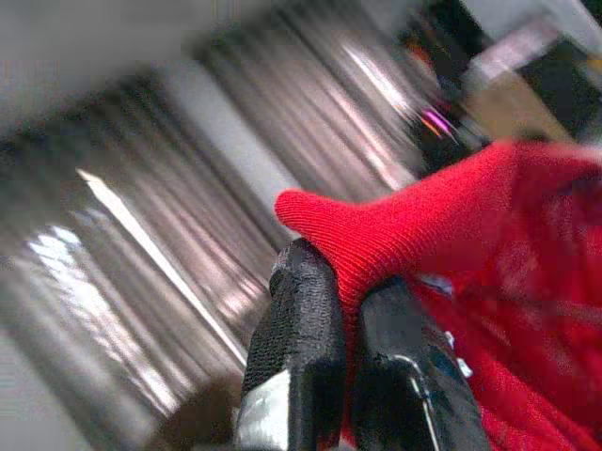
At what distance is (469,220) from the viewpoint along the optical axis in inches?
3.43

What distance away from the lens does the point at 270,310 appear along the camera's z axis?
0.215ft

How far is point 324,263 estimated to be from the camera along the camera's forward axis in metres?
0.072

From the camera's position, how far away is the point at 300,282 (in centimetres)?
6.7

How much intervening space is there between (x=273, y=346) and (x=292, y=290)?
0.034ft

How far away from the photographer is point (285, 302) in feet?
0.212

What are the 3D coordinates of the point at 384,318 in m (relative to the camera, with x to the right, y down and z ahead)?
(0.013, 0.015, 0.061)

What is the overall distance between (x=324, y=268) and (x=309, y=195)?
19 mm

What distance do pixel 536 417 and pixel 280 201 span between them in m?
0.081

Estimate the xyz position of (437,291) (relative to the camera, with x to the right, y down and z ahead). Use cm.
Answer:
(3.3, 1.6, 9.4)

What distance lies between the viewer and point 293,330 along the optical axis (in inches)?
2.35

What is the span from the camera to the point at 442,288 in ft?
0.310

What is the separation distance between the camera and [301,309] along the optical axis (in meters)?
0.062

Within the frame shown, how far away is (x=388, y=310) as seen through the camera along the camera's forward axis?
6.2 centimetres

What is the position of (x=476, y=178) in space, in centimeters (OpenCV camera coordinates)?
(4.1, -1.1, 8.9)

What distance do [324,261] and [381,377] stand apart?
0.90 inches

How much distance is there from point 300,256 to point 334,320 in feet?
0.057
